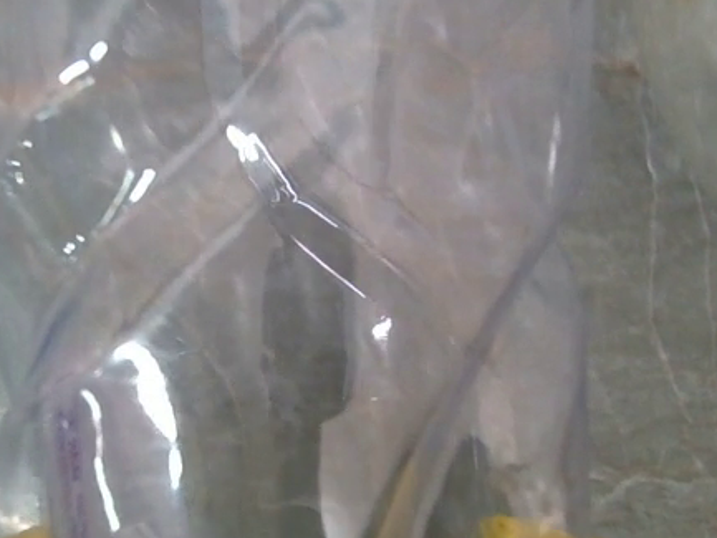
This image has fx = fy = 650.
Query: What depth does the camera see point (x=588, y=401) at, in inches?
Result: 4.8 in
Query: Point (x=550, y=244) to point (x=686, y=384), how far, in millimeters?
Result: 36 mm
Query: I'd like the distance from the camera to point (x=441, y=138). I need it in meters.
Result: 0.127 m
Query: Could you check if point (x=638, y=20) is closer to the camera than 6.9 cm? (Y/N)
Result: N
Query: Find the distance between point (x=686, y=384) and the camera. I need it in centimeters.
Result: 12.3 cm
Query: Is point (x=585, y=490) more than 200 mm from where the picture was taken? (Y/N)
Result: N
